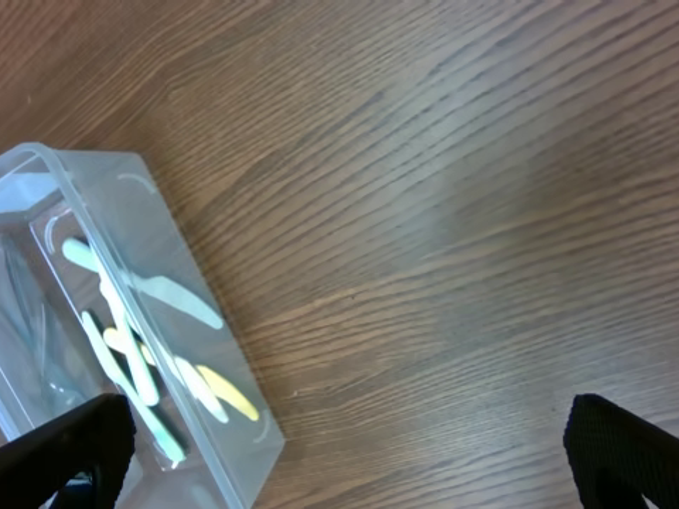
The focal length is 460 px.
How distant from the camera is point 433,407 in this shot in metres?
0.365

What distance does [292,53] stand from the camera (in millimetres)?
329

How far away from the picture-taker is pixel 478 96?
297 millimetres

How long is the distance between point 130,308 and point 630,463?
0.987ft

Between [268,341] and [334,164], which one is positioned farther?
[268,341]

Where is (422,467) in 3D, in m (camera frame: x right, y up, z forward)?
(0.069, -0.178, 0.382)

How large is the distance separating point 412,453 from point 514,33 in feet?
1.059

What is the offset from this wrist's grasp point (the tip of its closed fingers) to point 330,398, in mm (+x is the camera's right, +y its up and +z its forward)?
(-8, -88, 298)

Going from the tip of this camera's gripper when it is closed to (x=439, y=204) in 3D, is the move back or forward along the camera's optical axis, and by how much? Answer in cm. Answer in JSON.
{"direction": "forward", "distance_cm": 22.8}

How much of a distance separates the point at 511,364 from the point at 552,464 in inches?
3.44

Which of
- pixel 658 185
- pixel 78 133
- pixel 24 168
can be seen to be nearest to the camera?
pixel 658 185

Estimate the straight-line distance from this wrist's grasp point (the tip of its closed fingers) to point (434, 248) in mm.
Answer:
250

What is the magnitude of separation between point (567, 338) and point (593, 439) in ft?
0.855

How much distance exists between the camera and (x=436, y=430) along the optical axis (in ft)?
1.211

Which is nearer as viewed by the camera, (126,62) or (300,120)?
(300,120)

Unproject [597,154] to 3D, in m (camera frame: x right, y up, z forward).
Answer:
(0.162, 0.062, 0.284)

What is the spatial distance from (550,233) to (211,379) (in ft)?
1.008

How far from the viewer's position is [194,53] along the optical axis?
1.157 ft

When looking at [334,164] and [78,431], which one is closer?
[78,431]

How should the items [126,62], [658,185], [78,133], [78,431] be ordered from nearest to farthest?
[78,431], [658,185], [126,62], [78,133]

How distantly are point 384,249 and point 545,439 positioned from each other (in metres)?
0.187

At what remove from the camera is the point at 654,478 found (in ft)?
0.226

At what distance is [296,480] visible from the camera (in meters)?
0.429

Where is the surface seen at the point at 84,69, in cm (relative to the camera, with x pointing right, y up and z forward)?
(-21.7, 15.7, 38.8)

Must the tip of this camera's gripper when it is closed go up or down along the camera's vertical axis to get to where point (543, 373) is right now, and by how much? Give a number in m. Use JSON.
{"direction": "down", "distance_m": 0.052}

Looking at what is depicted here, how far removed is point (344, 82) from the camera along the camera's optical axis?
32.3cm

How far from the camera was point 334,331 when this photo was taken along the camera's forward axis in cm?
37.5
